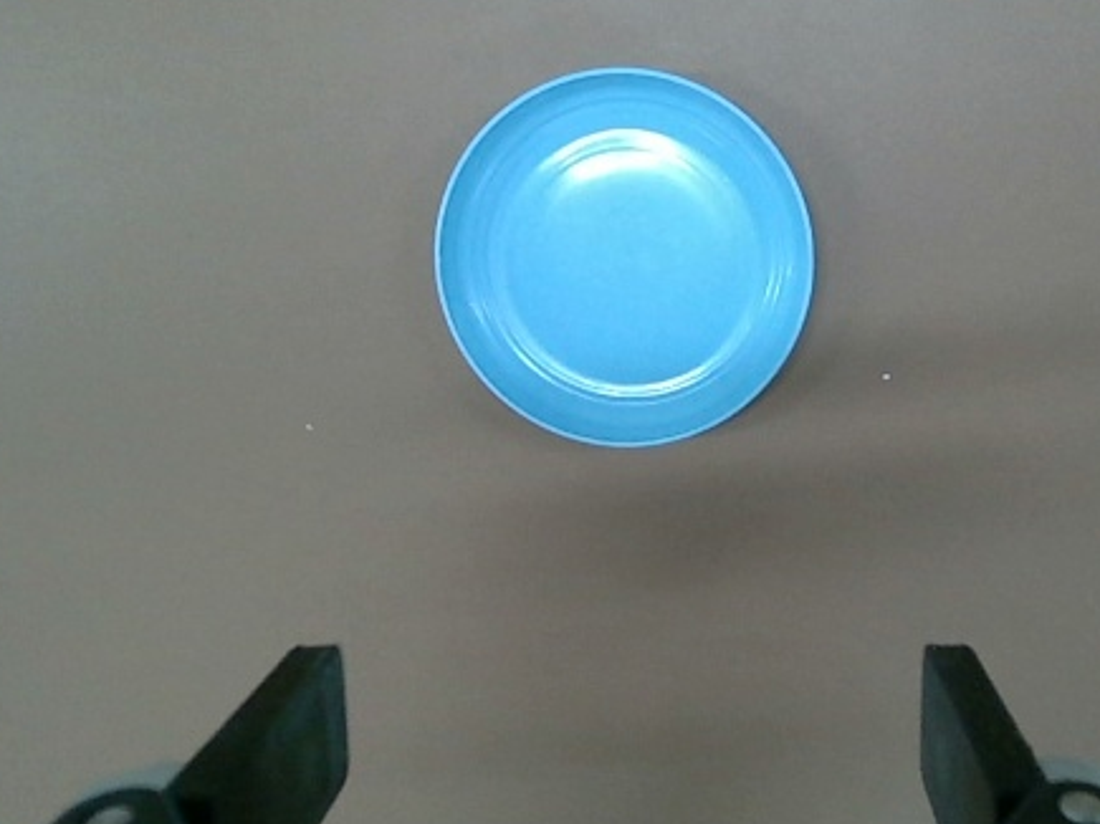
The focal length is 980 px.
**How wide does the blue plate at (x=625, y=259) measure?
(A) 37.6 centimeters
(B) 136.2 centimeters
(C) 19.8 centimeters
(D) 71.6 centimeters**
(C)

